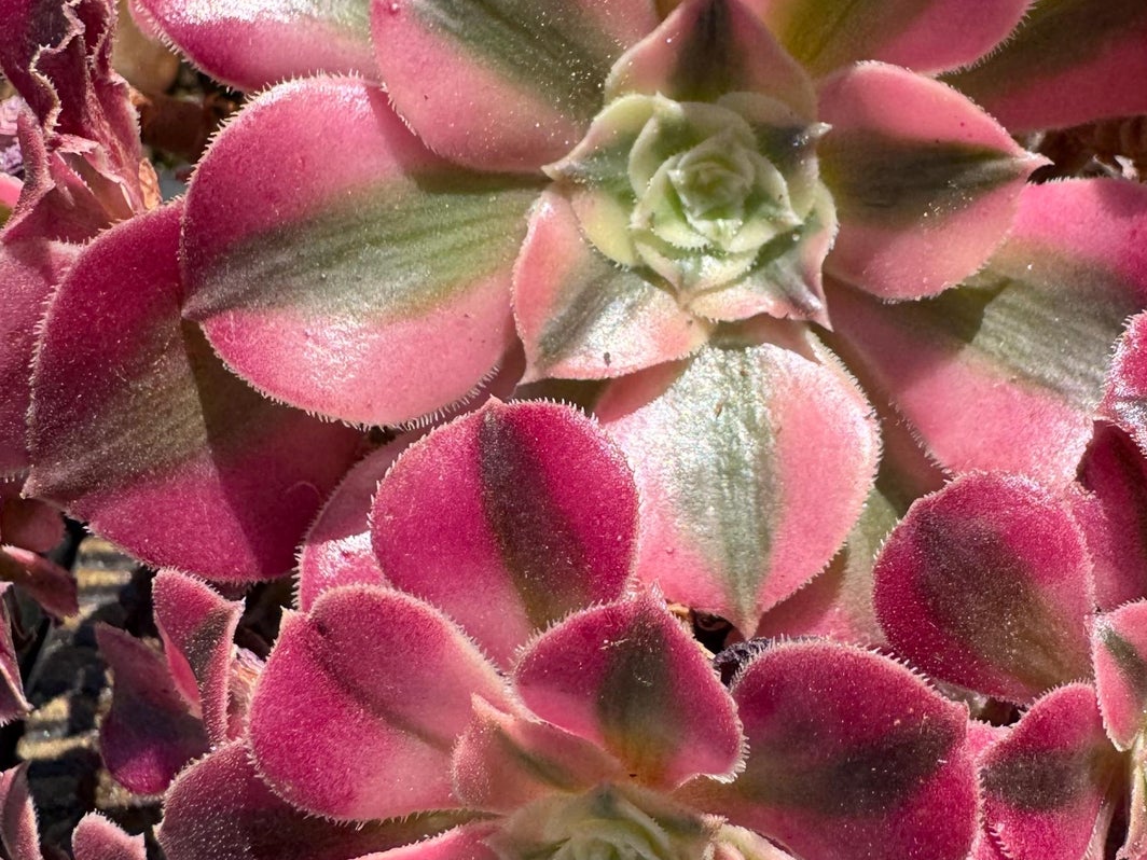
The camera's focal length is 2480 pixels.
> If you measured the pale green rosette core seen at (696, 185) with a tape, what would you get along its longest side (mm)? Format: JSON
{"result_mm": 30}
